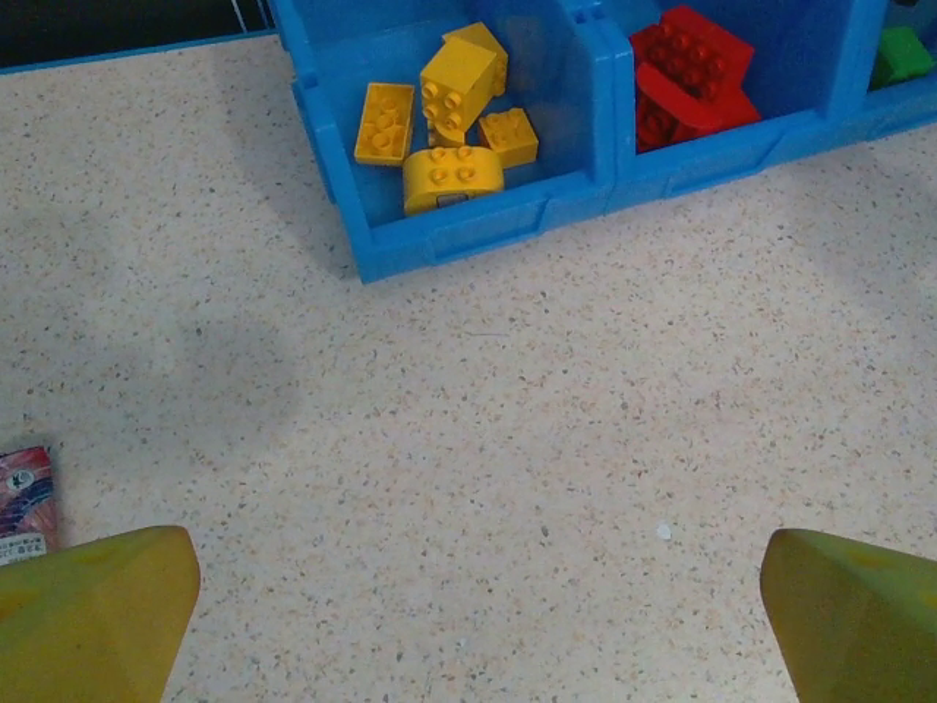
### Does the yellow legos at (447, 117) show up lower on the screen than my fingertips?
nope

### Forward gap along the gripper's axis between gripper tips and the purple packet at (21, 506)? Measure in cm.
14.4 cm

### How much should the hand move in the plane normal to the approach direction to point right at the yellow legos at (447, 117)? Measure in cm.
left: 2.0 cm, then up: 4.1 cm

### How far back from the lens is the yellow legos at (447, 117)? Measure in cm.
34.9 cm

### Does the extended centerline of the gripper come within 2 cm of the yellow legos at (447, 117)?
nope

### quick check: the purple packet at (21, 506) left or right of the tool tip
left

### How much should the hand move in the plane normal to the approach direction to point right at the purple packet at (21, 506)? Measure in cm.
left: 22.7 cm, then down: 12.4 cm

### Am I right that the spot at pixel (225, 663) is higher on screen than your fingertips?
nope

